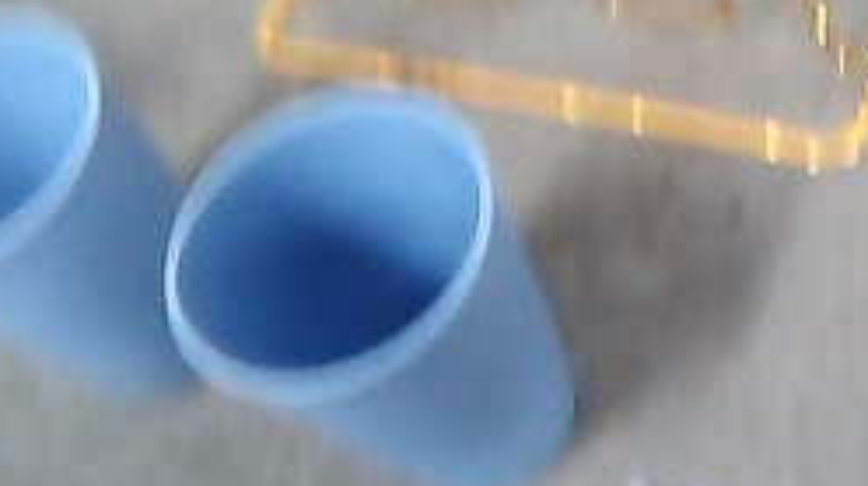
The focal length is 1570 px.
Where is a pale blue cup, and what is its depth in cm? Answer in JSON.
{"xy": [355, 291], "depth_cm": 44.5}
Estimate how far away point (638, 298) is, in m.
0.466
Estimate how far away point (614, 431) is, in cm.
44.7
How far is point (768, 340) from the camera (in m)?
0.448
